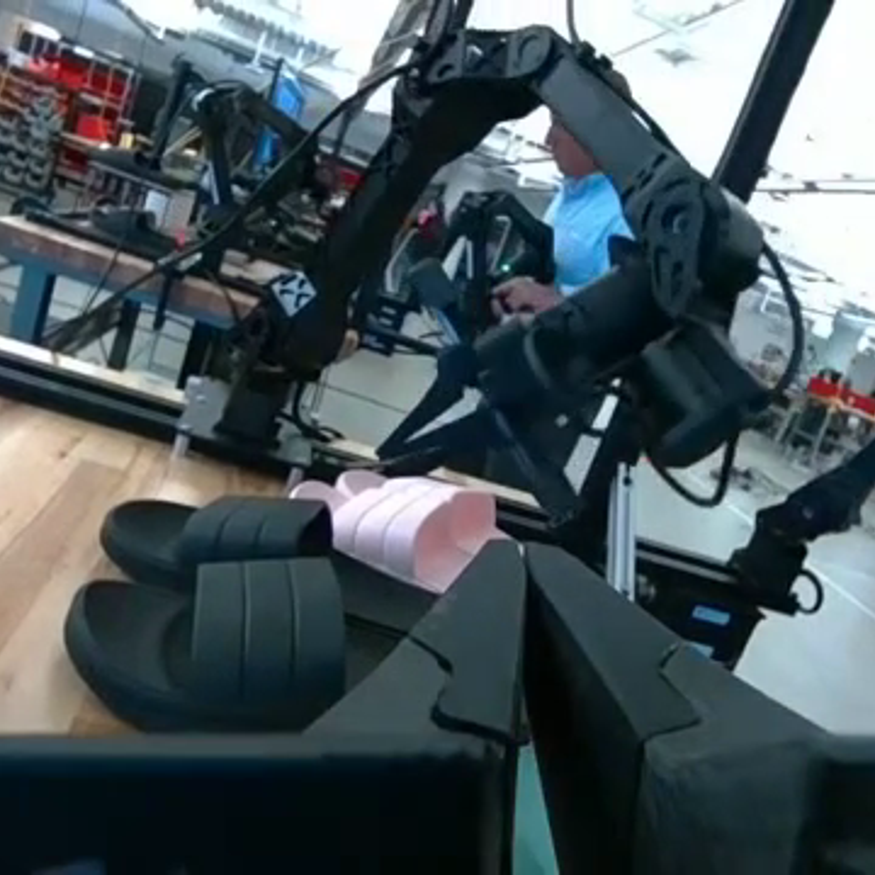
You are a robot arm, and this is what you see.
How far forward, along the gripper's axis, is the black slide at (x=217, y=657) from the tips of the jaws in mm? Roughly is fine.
Looks like 240 mm.
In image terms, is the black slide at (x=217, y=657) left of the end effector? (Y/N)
Y.
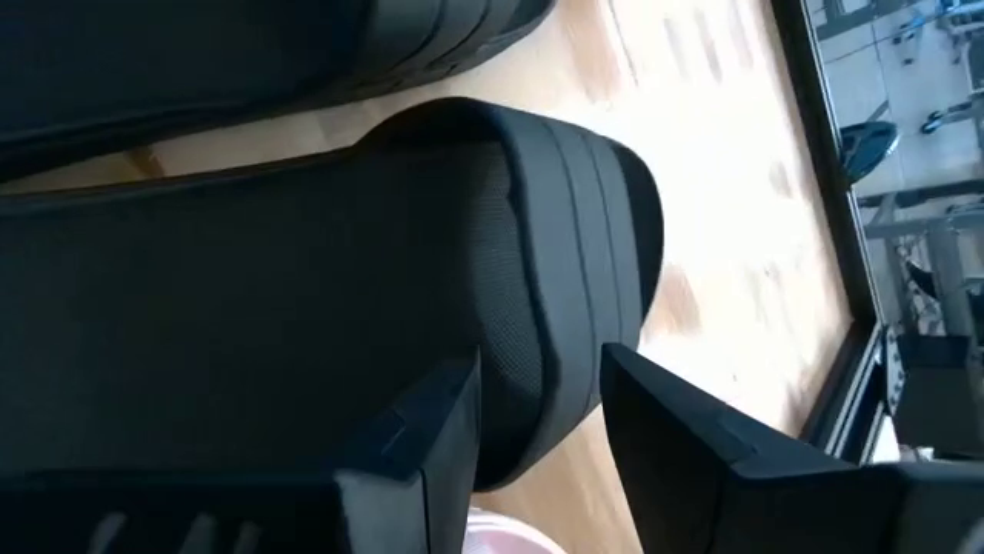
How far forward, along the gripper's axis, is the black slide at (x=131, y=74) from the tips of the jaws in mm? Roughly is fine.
Looks like 16 mm.
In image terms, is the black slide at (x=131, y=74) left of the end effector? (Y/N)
Y.
